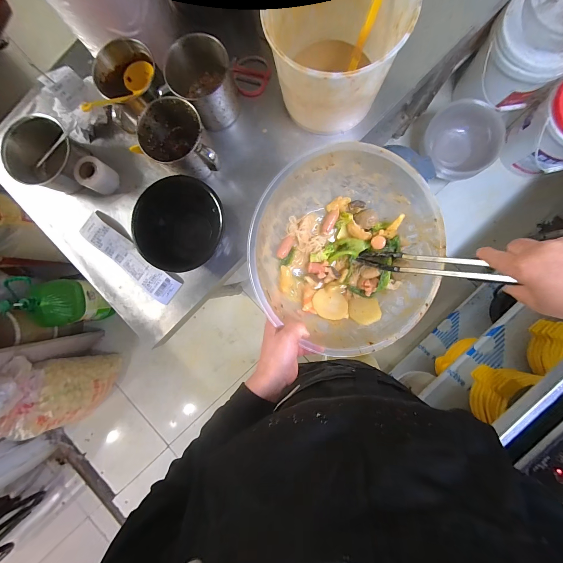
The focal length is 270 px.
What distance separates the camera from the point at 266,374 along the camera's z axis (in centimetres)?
35.4

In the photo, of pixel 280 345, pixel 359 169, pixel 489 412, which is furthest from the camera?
pixel 489 412

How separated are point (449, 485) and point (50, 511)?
7.428ft

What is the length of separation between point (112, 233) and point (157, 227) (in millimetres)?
130

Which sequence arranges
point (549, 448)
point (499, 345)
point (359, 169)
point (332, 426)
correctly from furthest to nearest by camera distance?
point (499, 345), point (549, 448), point (359, 169), point (332, 426)

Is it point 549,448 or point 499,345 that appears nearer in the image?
point 549,448

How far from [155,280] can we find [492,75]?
4.445 ft

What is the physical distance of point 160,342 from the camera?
0.57m

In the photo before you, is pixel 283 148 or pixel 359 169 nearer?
pixel 359 169

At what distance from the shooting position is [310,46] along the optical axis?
509 millimetres

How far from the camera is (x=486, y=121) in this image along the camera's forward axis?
1060mm

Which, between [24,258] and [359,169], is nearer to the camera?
[359,169]

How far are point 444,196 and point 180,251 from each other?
1292 millimetres

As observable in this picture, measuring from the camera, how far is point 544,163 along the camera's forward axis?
1.08m

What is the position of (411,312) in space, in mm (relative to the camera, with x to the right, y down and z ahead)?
(206, 50, 433)

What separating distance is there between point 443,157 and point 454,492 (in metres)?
1.37

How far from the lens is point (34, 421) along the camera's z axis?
3.553ft

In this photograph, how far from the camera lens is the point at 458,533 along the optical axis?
174 millimetres

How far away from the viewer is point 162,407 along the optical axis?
137.2cm

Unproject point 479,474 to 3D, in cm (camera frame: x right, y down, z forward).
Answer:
(15.0, 14.6, 20.7)

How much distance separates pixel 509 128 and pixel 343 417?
152.8cm

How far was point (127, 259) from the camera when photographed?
0.57 m

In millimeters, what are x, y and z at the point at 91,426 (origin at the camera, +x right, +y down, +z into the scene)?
(-970, 737, 1394)
